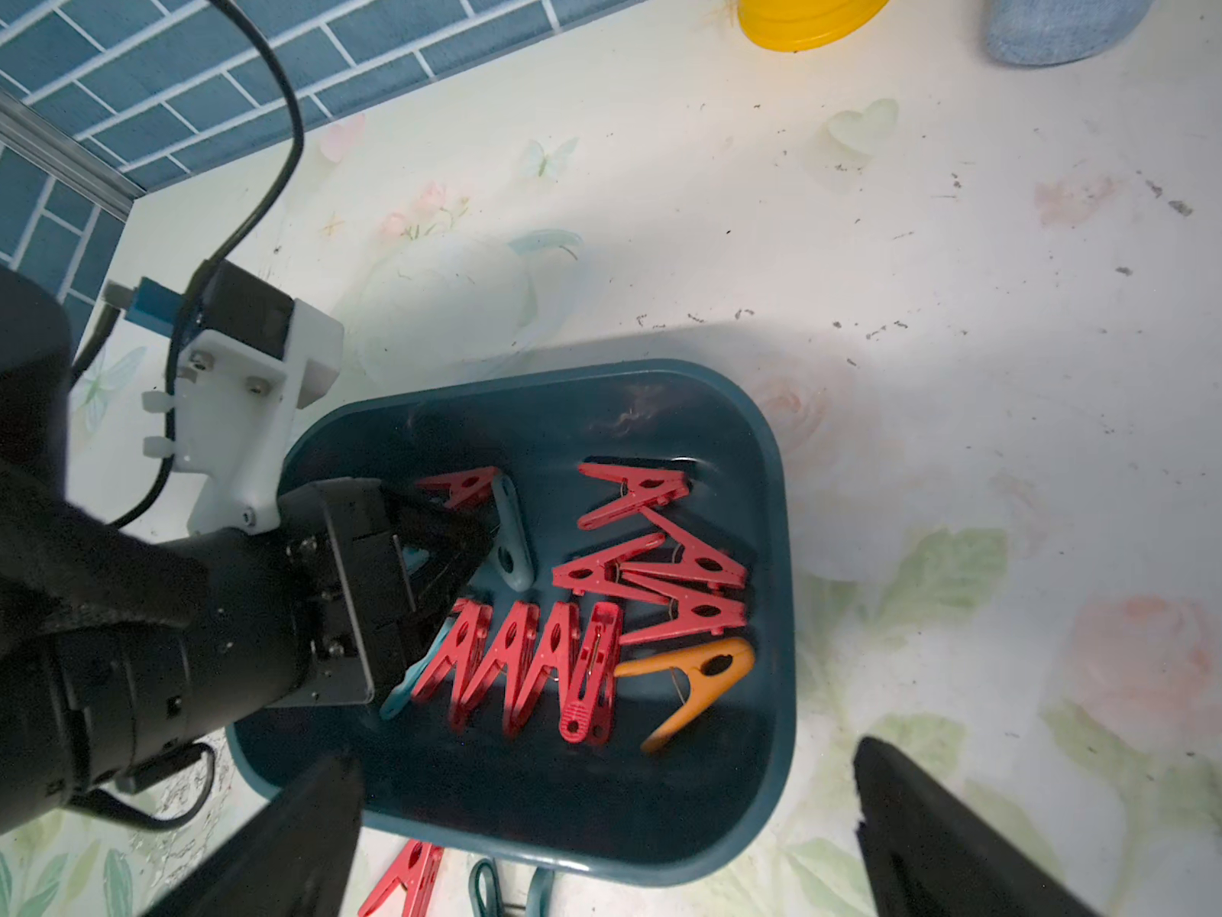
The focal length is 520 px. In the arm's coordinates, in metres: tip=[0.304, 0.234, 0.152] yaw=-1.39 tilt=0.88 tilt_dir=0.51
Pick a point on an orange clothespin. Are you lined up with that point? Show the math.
Orange clothespin: at (693, 675)
Where the gripper would land if lowered straight down: (718, 721)
Error right in the picture ≈ -0.007 m
Error up in the picture ≈ 0.018 m
Picture right, in the arm's axes = (cos(yaw), sin(yaw)) = (cos(-1.39), sin(-1.39)) = (0.180, -0.984)
Picture up, in the arm's axes = (-sin(yaw), cos(yaw)) = (0.984, 0.180)
Move = error right × picture right + error up × picture up = -0.007 × (0.180, -0.984) + 0.018 × (0.984, 0.180) = (0.016, 0.010) m
New position = tip + move = (0.304, 0.234) + (0.016, 0.010) = (0.320, 0.244) m
Distance to move = √(0.016² + 0.010²) = 0.019 m
Lined up (within 0.02 m)? 0.019 < 0.02, so yes
